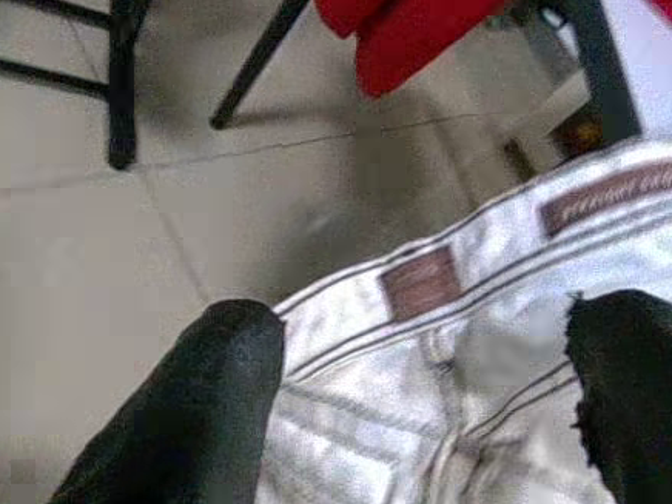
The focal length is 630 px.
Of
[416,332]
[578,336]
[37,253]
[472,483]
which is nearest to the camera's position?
[578,336]

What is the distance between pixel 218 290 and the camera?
3.195ft

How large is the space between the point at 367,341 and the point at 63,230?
2.413 ft

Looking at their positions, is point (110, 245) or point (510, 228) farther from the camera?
point (110, 245)

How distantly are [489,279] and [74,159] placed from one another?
0.857m

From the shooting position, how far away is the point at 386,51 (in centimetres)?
42.2

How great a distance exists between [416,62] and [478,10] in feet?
0.238

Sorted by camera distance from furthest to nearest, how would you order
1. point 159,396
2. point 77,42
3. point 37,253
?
1. point 77,42
2. point 37,253
3. point 159,396

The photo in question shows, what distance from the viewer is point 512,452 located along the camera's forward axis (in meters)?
0.189

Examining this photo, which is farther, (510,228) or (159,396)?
(510,228)

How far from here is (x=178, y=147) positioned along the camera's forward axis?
1068 mm

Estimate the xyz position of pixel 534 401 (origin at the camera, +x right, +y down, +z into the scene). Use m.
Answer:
(0.065, 0.050, 0.201)

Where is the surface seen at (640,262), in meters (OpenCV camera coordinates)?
(0.097, 0.004, 0.192)

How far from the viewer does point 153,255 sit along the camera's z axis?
3.109 ft

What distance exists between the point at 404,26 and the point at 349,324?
212mm

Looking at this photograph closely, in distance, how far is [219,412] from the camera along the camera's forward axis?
0.241 ft

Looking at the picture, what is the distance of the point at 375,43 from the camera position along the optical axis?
423 millimetres

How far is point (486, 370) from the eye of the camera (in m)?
0.240

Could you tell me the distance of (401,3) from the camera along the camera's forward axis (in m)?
0.389

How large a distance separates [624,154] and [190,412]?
0.196 metres

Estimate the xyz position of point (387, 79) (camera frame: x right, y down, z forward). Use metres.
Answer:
(0.038, -0.126, 0.457)

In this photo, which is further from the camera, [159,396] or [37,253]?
[37,253]

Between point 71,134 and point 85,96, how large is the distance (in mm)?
85
